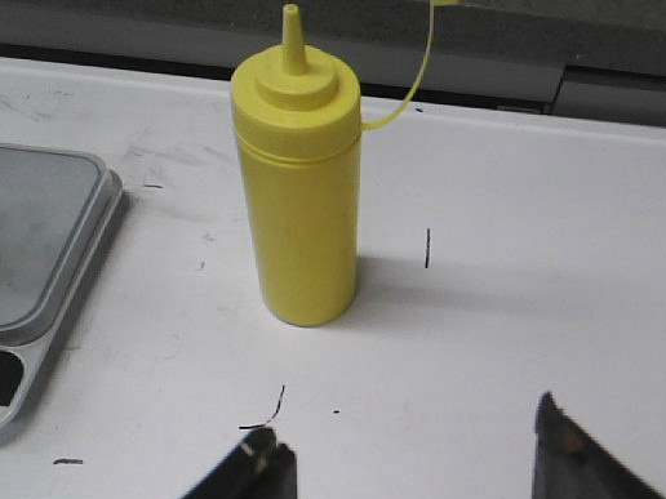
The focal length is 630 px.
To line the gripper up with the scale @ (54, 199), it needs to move 225 millimetres left.
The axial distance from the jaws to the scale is 306 millimetres.
